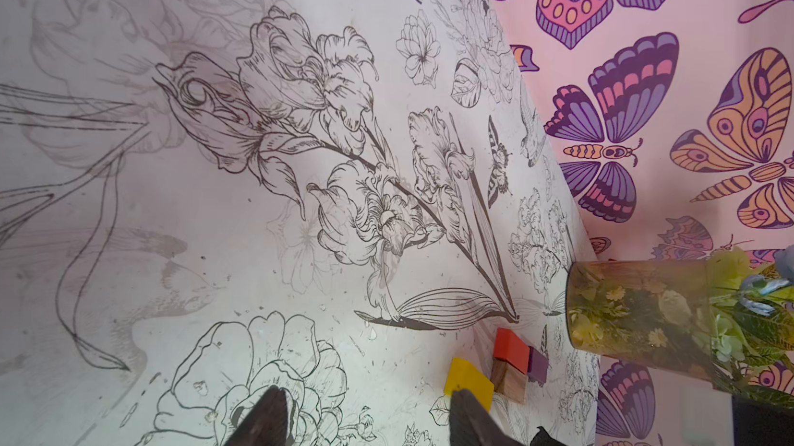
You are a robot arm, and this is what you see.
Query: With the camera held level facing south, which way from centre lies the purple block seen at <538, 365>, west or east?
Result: West
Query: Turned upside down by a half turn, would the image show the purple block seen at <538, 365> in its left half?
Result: Yes
